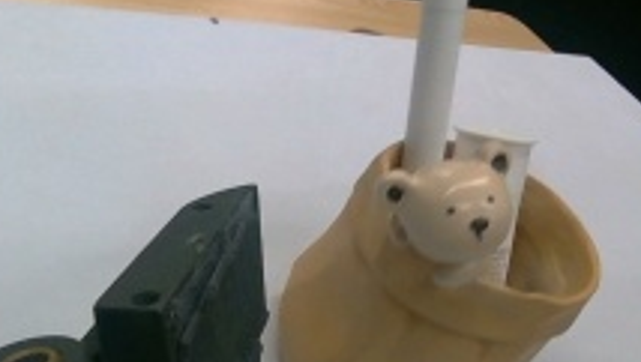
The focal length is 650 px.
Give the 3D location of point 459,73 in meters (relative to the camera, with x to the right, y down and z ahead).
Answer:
(0.102, -0.078, 0.467)

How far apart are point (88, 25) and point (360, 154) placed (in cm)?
14.4

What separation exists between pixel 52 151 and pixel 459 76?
0.963ft

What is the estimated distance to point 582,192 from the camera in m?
0.402

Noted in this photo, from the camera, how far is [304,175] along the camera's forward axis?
304 mm

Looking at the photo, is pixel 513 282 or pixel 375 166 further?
pixel 513 282

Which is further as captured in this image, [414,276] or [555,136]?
[555,136]

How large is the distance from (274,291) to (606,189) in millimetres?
279

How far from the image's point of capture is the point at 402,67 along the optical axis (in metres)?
0.434

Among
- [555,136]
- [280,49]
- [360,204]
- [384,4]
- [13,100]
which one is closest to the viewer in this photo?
[360,204]

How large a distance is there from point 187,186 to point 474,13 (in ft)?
1.472

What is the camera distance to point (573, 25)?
1.283 m

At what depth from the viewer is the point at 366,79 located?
1.314 ft

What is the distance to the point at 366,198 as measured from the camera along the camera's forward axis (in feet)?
0.610

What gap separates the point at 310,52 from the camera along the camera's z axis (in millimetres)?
396

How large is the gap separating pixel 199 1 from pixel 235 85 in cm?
12.3

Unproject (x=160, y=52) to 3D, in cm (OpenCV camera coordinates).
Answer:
(-7.7, -6.3, 33.4)

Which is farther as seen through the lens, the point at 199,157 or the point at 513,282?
the point at 199,157

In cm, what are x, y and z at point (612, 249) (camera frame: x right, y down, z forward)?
(17.2, 4.0, 36.3)

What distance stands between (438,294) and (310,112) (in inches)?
7.72

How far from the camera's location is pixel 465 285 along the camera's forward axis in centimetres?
16.4

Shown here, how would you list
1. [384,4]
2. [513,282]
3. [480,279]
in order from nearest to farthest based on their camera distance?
[480,279], [513,282], [384,4]

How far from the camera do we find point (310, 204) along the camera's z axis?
11.35 inches
